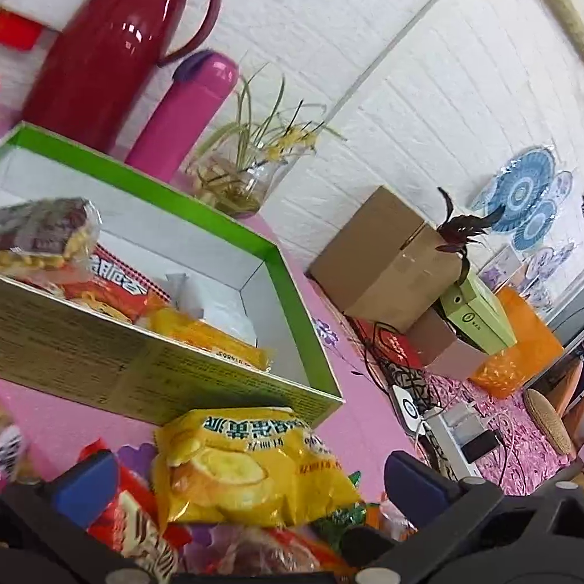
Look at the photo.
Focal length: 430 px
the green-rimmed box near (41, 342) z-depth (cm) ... 19
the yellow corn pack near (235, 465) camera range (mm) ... 206
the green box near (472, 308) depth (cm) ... 90
